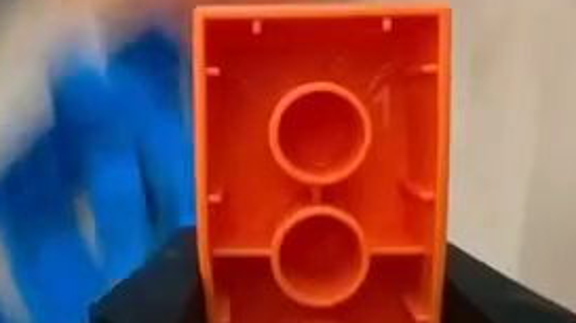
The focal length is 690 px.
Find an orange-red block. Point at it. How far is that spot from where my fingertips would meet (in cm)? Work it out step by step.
Where the fingertips would meet: pixel (316, 278), depth ≈ 11.0 cm
Orange-red block: pixel (323, 195), depth ≈ 8.9 cm
Forward = object depth - fingertip depth = 8.9 - 11.0 = -2.1 cm
Right of the fingertips ≈ -0.1 cm
Down from the fingertips ≈ -1.4 cm
Straight-line distance = √(forward² + right² + down²) = √((-2.1)² + (-0.1)² + (-1.4)²) = 2.5 cm
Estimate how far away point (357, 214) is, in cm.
9.2
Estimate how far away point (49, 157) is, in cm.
28.2
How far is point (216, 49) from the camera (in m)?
0.090
